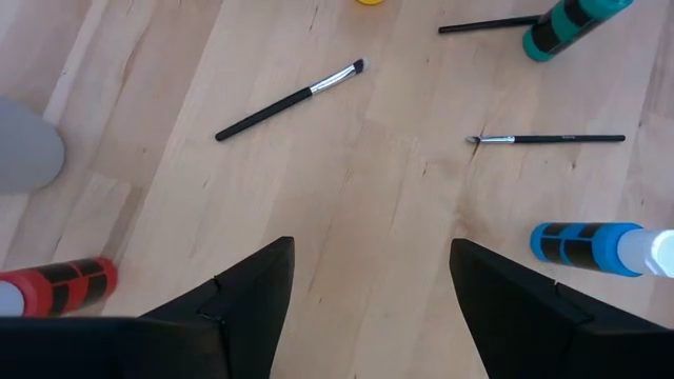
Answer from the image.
In the camera view, is neither 'the gripper is left of the white lid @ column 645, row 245' nor 'the white lid is right of the gripper' false?
Answer: yes
If I tell the robot to shift its gripper leftward in the camera frame, will that help it reach the white lid?
Answer: no
